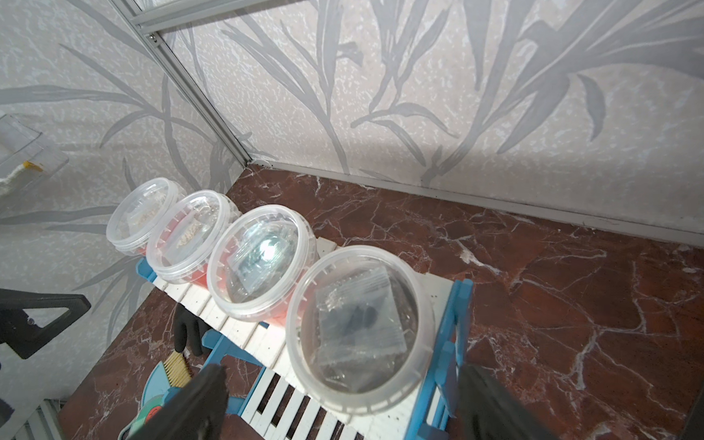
Query: Range to the point at (146, 371) in centimeters? Number only.
Result: 55.2
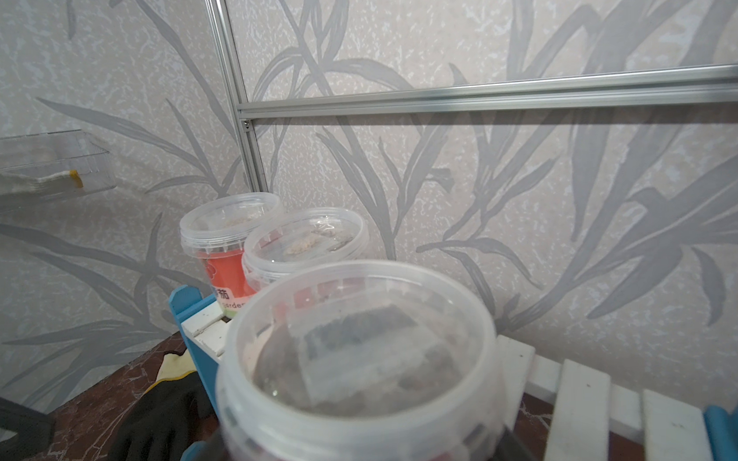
Query: Range to the point at (356, 193) in centimeters? Number only.
Result: 61.8
